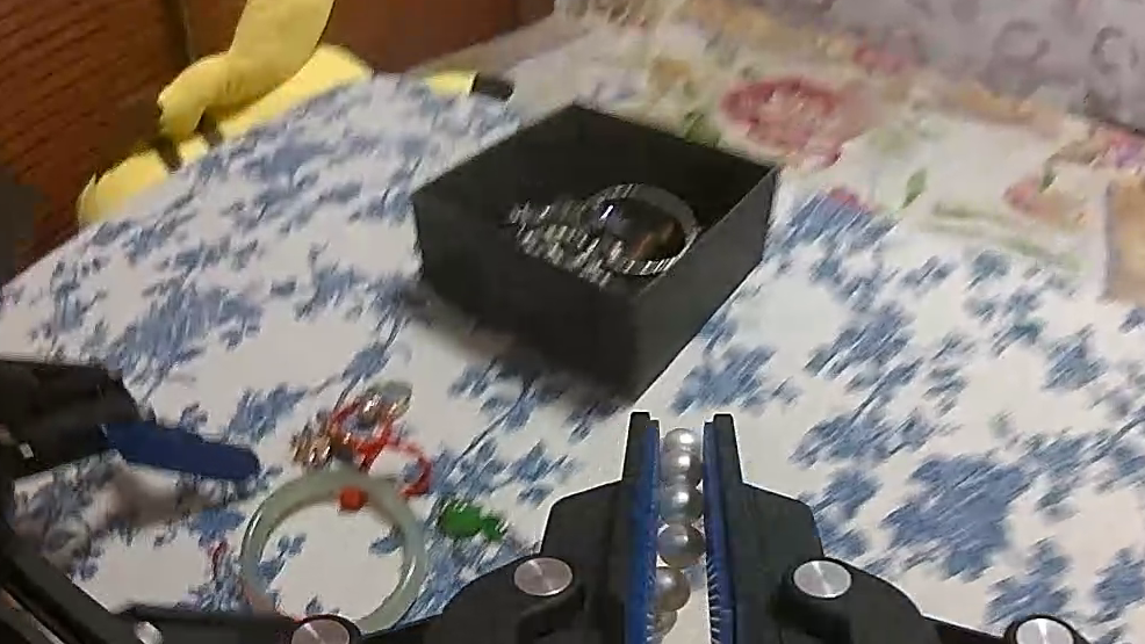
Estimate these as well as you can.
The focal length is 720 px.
Horizontal centring requires the floral blue-and-white cloth seen at (x=1003, y=440) to move toward the left.
Left/right direction to push the floral blue-and-white cloth seen at (x=1003, y=440) to the black box seen at (x=623, y=330): left.
from the camera's view, the black box seen at (x=623, y=330) is, relative to the yellow plush toy, on the right.
The vertical direction in the picture that takes the black box seen at (x=623, y=330) to the floral blue-and-white cloth seen at (x=1003, y=440) is down.
Pushing the yellow plush toy to the floral blue-and-white cloth seen at (x=1003, y=440) moves it, in depth from the camera, closer
